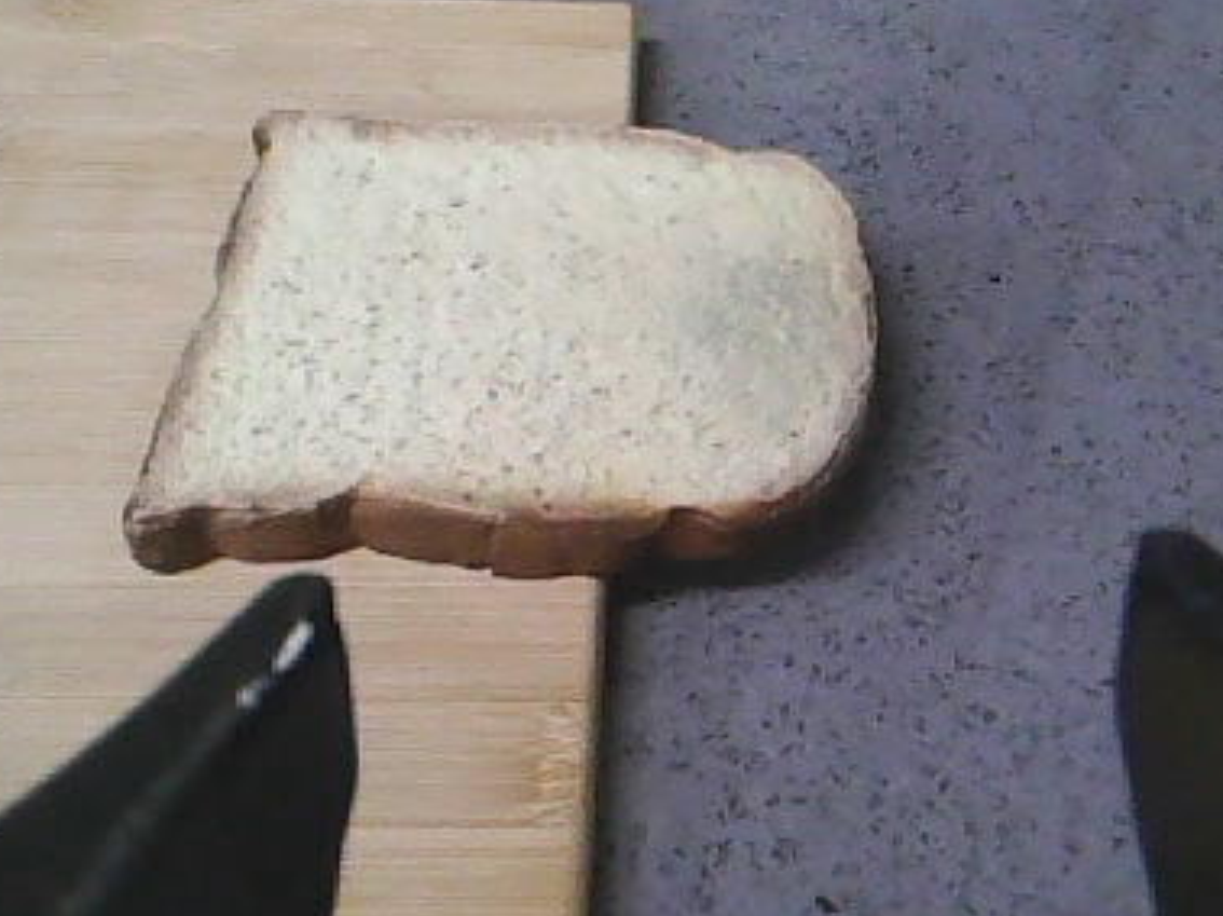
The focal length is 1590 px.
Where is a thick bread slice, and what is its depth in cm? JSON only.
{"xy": [509, 347], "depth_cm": 31.7}
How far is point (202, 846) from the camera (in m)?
0.08
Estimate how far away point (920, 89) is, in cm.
42.1
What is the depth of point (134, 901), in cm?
7.5
